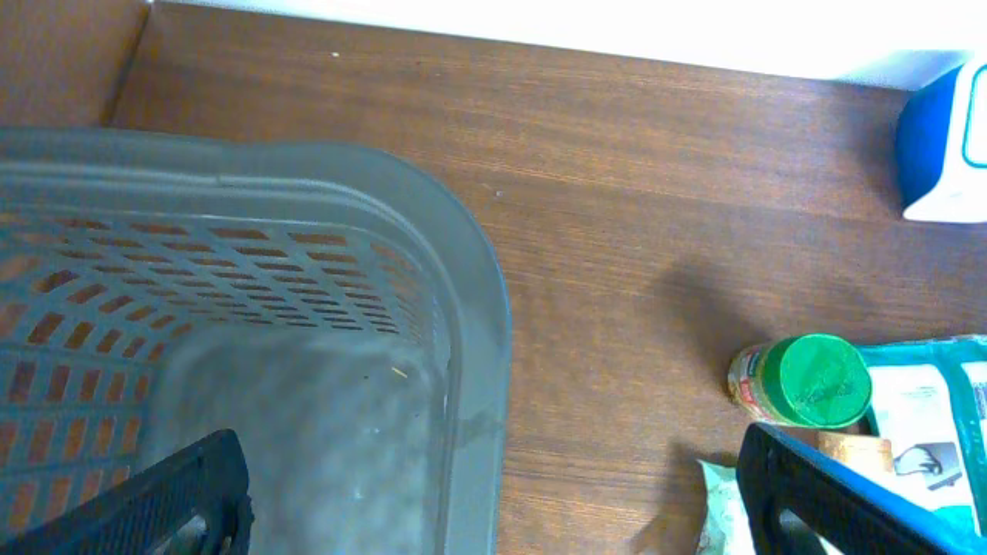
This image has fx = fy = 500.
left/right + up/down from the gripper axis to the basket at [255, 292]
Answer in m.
left 0.149 / down 0.072
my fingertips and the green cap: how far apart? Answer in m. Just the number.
0.348
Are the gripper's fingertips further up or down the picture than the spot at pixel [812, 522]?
up
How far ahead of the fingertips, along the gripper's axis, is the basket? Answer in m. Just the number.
0.203
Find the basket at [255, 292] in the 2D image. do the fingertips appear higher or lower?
lower
